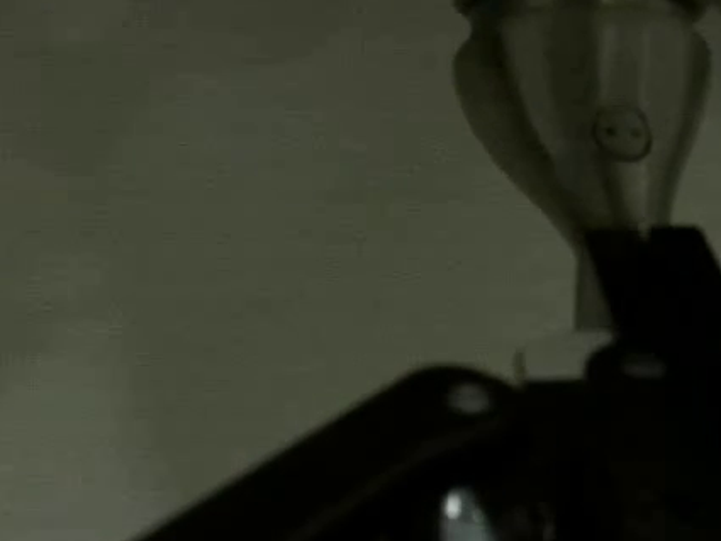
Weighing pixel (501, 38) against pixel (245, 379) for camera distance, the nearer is pixel (501, 38).
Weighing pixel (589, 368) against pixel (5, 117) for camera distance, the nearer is pixel (589, 368).
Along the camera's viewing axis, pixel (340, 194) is 337 millimeters out.
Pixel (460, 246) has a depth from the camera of 340 millimeters.
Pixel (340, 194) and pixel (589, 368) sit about 213 millimeters from each other.
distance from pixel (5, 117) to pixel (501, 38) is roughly 155 millimeters
